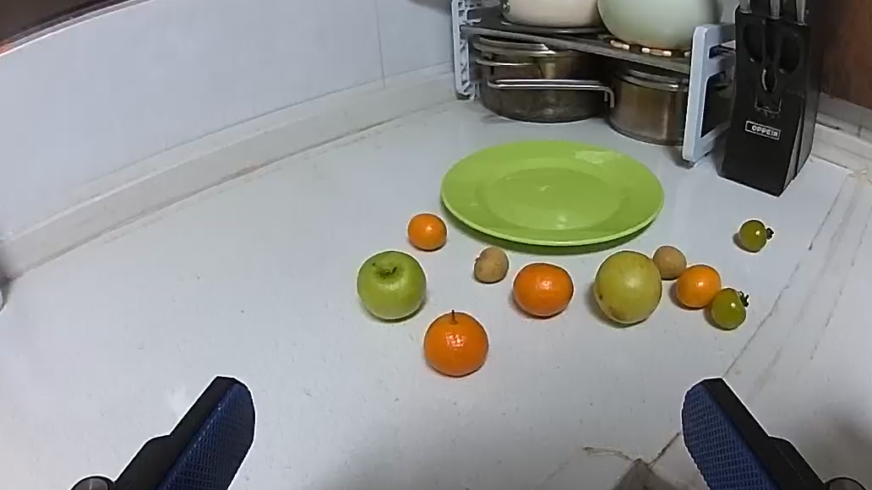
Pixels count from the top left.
Which way in the image would the green apple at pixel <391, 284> need to slide to cover the black knife block at pixel <776, 73>, left or right?

Right.

Tap the black knife block at pixel <776, 73> on its side farthest from the green apple. Does it scoot right or left as the camera sees it?

Left.

If your eyes travel down the frame, which of the black knife block at pixel <776, 73> or the green apple is the final one they meet?

The green apple.

